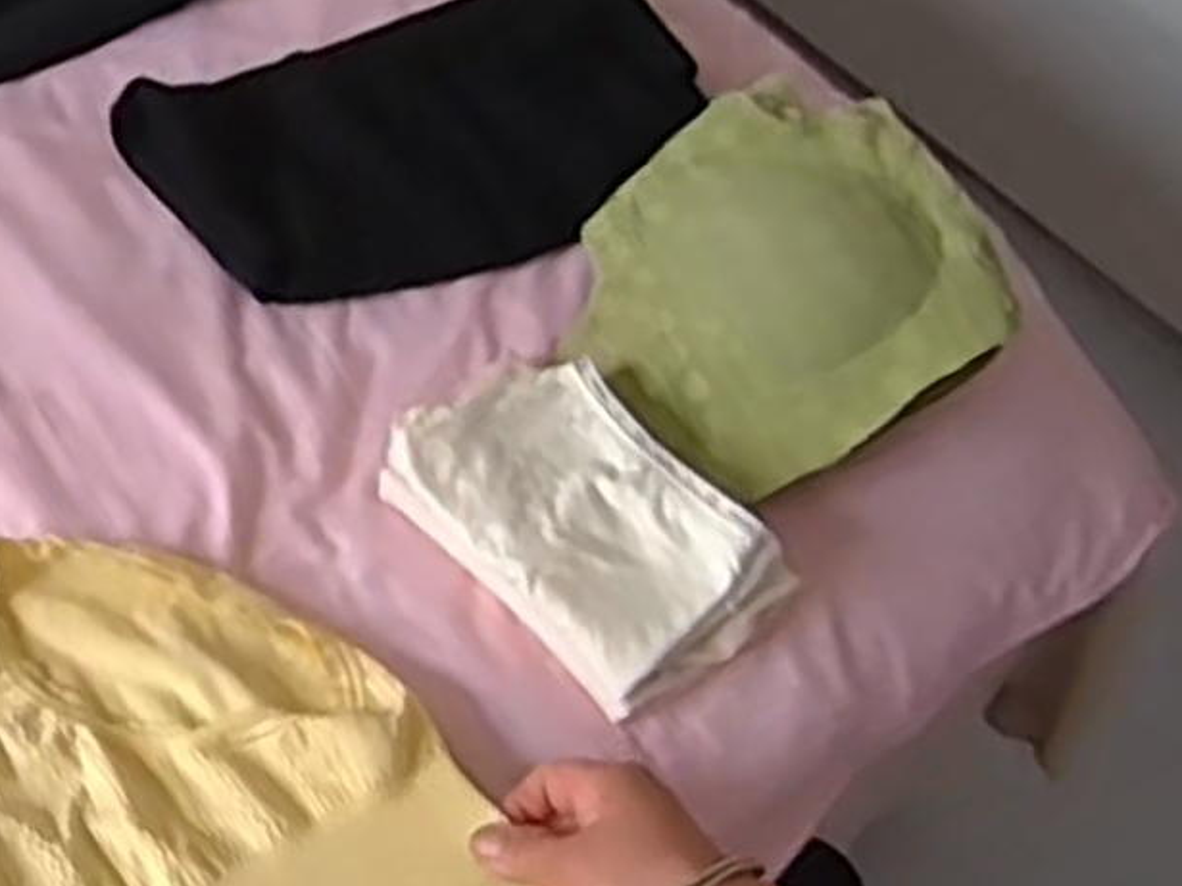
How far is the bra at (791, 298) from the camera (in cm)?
76.2
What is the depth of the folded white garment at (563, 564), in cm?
71.9
